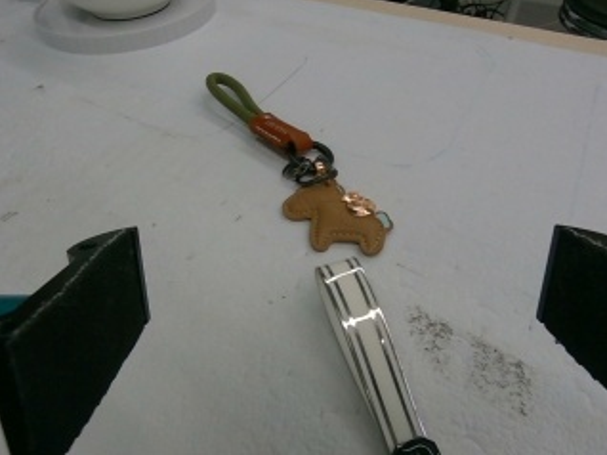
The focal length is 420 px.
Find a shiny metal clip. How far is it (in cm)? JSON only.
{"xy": [365, 345], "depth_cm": 15.2}
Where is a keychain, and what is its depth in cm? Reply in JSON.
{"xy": [304, 163], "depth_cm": 23.5}
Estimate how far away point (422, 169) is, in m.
0.24
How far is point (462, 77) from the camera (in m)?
0.30
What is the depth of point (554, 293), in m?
0.09
